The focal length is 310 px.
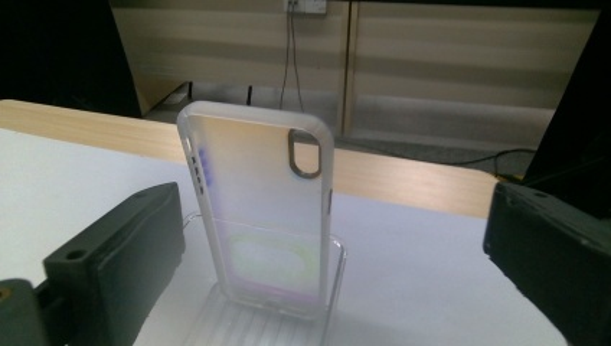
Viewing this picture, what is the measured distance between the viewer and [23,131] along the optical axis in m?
0.454

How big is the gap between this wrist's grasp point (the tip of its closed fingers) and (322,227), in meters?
0.058

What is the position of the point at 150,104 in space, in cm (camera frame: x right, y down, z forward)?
(-92.2, -40.5, 186.3)

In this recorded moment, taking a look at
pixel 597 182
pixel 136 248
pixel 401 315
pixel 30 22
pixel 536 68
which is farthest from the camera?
pixel 536 68

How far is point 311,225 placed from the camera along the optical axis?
17.0cm

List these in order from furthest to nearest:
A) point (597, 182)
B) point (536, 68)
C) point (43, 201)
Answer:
point (536, 68)
point (597, 182)
point (43, 201)

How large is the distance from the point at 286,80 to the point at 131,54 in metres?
0.784

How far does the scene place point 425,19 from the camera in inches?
46.08

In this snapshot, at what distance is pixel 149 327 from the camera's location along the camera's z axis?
210 millimetres

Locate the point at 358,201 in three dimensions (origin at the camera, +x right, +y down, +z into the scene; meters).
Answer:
(0.051, 0.027, 0.299)

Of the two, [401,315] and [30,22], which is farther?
[30,22]

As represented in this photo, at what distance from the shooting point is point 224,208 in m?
0.179

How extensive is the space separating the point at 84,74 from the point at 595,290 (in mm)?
1518

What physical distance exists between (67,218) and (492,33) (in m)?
1.373

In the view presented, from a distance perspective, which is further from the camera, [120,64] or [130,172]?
[120,64]

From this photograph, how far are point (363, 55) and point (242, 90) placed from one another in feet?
3.205

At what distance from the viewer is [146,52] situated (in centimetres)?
150.6

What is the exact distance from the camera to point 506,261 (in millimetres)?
83

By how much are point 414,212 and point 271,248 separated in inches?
6.06

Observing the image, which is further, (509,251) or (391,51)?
(391,51)

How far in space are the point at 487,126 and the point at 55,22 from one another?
1.948 m

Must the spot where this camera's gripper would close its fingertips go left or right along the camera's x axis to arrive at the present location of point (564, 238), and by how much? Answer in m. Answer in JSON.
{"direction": "right", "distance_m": 0.047}

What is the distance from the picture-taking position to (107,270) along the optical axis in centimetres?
5.9

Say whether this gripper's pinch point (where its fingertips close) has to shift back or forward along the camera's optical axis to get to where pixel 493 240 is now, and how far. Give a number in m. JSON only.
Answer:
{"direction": "back", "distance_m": 0.025}

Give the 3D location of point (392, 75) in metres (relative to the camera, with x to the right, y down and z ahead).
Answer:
(0.375, -0.413, 1.337)

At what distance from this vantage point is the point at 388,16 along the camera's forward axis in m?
1.195

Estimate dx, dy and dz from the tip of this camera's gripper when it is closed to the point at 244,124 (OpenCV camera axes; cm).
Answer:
(-3.6, -2.8, 2.6)
